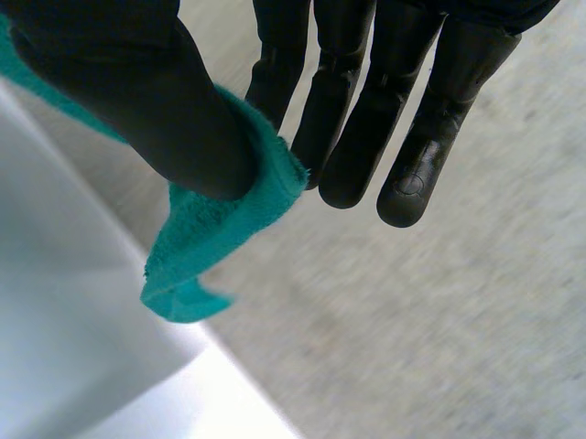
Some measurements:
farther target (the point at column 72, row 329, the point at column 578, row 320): the point at column 578, row 320
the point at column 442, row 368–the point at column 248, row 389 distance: 30cm
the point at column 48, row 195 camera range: 54cm
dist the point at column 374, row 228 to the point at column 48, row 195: 50cm
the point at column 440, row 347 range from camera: 54cm
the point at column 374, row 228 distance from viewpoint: 56cm
